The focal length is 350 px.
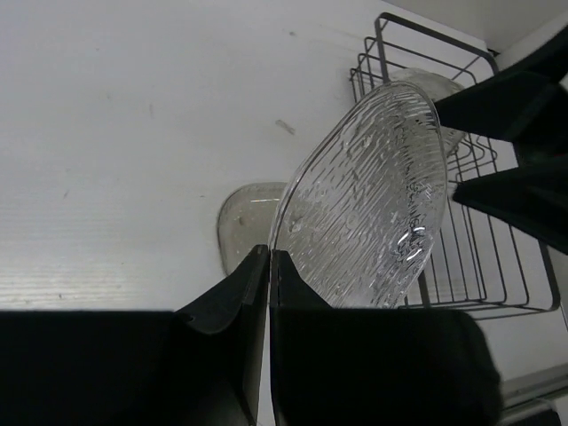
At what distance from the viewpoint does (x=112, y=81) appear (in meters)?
0.39

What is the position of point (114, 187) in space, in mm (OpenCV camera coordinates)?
(-175, -30, 359)

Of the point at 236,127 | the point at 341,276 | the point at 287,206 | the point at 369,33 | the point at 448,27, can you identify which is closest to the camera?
the point at 287,206

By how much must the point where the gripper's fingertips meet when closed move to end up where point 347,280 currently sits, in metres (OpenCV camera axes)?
(0.042, 0.020, 0.048)

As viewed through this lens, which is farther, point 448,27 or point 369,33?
point 448,27

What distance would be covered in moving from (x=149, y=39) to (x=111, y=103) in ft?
0.34

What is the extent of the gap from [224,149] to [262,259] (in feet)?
1.05

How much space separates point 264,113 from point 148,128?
0.15 meters

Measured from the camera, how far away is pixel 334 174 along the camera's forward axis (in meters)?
0.17

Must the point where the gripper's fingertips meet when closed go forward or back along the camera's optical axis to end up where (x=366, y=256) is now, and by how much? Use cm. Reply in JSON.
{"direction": "forward", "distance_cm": 5.2}

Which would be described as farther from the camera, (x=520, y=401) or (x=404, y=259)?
(x=520, y=401)

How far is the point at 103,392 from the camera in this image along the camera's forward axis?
0.03 meters

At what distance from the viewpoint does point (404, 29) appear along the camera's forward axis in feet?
2.18

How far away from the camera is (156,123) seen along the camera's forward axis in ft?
1.30

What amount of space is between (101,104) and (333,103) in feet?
1.04

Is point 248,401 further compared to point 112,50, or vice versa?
point 112,50

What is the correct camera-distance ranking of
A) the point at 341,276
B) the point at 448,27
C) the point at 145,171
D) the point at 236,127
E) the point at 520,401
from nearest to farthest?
the point at 341,276
the point at 145,171
the point at 236,127
the point at 520,401
the point at 448,27

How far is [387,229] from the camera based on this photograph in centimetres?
20.3

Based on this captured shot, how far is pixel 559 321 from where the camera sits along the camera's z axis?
0.63m

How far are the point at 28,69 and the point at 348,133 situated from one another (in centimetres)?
36.1

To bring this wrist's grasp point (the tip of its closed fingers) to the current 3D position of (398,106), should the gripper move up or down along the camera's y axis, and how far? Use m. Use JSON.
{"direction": "up", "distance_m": 0.075}

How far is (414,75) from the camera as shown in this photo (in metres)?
0.48

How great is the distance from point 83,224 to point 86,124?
0.11 metres

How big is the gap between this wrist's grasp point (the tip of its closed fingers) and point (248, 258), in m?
0.02

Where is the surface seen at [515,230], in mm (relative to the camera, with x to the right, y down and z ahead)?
(433, 26, 647)

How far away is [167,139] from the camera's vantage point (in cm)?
39.8

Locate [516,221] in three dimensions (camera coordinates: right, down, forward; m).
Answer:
(0.134, 0.003, 0.199)
